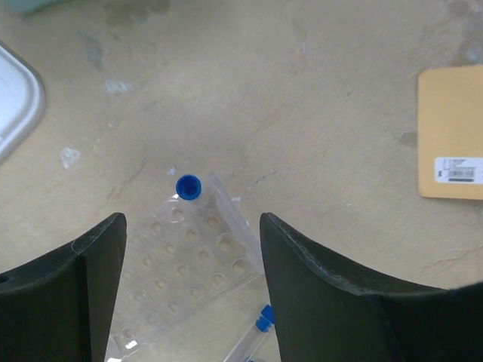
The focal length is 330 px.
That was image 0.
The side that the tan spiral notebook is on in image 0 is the right.
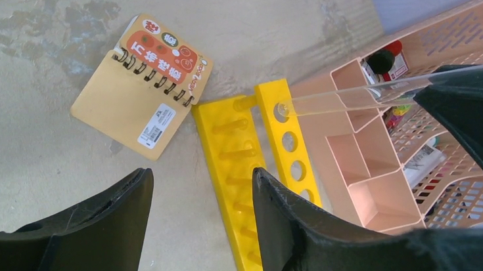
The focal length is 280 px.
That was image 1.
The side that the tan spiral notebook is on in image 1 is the left.
